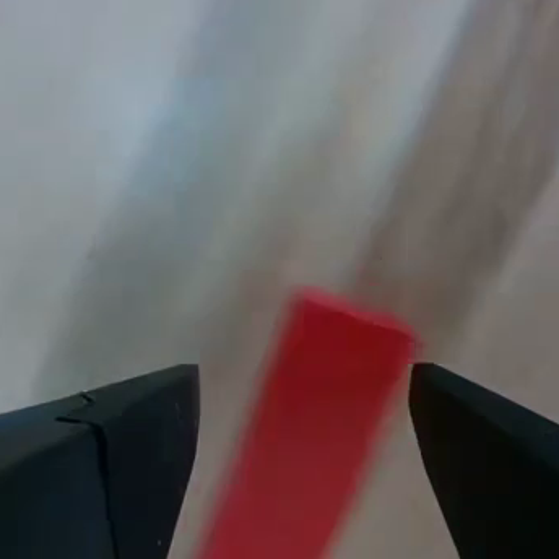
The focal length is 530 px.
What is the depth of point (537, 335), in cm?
13.0
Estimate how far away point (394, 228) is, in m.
0.124
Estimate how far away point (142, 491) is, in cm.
7.1
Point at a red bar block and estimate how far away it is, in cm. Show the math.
Position in the image: (343, 356)
Edge pixels: (246, 433), (361, 477)
Span in pixels = √((361 - 246)² + (477 - 433)²) = 123 px
Actual span ≈ 3.2 cm
Depth = focal length · actual span / span in pixels = 530 · 3.2 / 123 = 13.8 cm
